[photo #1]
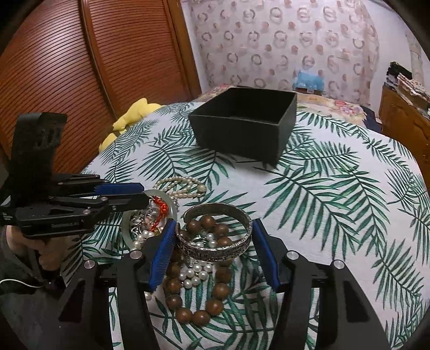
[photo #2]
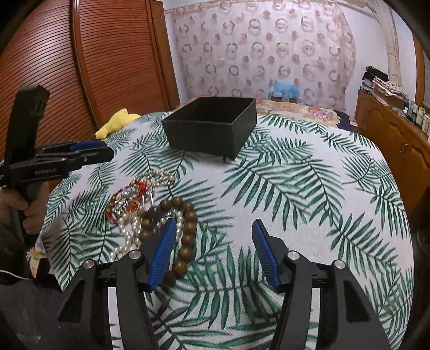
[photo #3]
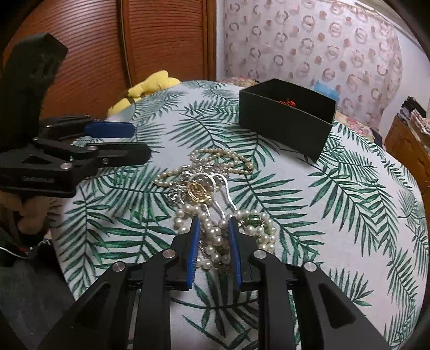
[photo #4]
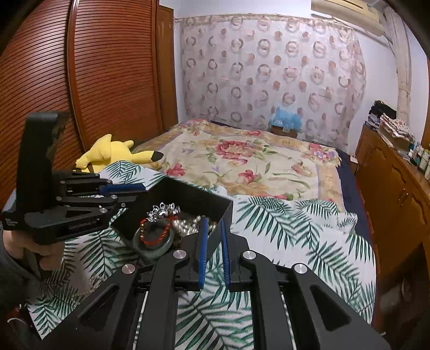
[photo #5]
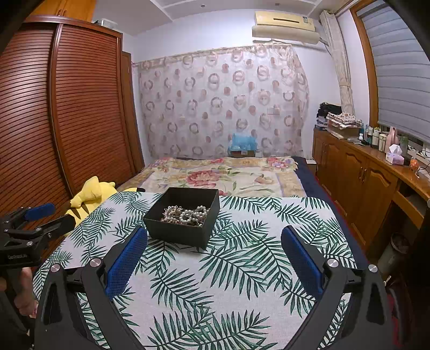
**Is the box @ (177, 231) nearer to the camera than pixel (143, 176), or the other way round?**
box @ (177, 231)

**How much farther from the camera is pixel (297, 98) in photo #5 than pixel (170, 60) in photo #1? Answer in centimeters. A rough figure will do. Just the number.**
71

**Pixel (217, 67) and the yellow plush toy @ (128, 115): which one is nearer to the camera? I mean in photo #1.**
yellow plush toy @ (128, 115)

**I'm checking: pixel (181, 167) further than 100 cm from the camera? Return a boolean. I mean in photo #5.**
true

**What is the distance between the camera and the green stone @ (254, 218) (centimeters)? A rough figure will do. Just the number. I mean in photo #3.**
13

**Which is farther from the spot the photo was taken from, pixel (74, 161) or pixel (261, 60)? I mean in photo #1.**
pixel (261, 60)

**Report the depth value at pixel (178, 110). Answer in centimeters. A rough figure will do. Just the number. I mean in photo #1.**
40

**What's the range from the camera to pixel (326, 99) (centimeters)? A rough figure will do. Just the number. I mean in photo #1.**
98

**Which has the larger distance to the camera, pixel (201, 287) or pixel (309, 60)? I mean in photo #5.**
pixel (309, 60)

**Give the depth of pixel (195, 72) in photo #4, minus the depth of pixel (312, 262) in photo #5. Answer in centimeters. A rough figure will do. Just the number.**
176

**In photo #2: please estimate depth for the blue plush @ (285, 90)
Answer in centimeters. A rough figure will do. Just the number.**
164

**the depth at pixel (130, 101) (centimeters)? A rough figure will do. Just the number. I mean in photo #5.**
196

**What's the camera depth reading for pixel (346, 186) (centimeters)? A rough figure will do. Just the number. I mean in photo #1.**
15

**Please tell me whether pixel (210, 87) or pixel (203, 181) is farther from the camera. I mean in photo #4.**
pixel (210, 87)

